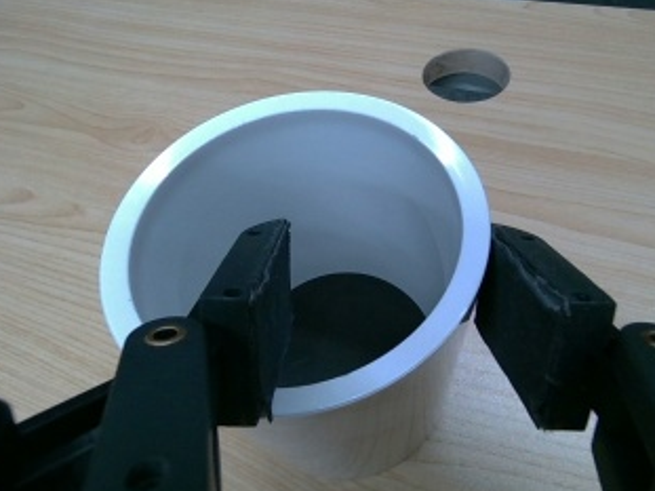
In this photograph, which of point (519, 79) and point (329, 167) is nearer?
point (329, 167)

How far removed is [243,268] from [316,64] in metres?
0.238

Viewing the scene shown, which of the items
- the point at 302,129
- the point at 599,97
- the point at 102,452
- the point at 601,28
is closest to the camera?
the point at 102,452

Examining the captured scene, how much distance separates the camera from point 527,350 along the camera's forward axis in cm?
8.0

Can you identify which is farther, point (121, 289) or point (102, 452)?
point (121, 289)

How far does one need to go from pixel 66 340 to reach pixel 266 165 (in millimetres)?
134

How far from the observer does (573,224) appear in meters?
0.196

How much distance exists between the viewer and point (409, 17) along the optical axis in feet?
0.994

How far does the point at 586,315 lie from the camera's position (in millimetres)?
69

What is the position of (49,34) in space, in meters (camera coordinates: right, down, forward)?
(-0.215, -0.163, 0.362)

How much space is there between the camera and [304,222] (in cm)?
16.4

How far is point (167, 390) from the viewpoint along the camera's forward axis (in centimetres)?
6.0

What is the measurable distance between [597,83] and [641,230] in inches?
3.91

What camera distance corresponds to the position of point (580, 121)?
22.9 centimetres

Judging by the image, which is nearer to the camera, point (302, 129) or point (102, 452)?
point (102, 452)

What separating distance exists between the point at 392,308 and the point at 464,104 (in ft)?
0.448

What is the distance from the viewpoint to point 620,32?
10.36 inches

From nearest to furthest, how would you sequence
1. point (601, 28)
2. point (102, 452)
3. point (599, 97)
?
point (102, 452), point (599, 97), point (601, 28)

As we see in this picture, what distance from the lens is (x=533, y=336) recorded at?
7.8 cm

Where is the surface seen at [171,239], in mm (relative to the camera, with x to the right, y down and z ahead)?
(-41, -2, 124)

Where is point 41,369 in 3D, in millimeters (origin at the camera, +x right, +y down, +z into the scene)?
(-122, 53, 200)

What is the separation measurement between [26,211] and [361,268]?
195mm

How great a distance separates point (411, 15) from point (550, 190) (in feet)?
0.552
